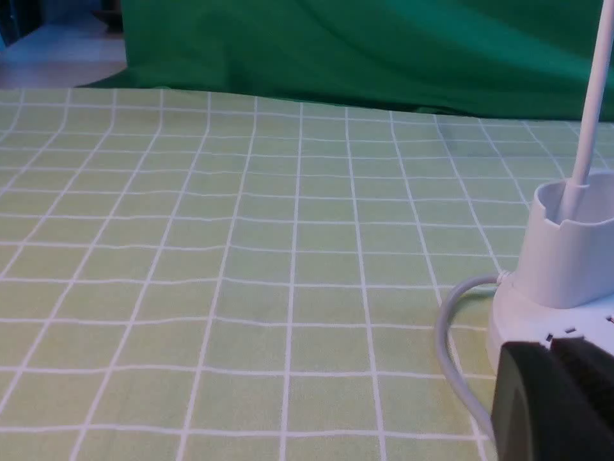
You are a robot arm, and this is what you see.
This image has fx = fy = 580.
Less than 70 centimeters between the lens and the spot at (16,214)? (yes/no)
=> yes
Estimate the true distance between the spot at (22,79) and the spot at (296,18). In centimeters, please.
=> approx. 37.5 centimeters
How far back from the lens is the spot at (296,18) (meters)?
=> approx. 0.608 meters
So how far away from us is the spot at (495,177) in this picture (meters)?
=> approx. 0.523 meters
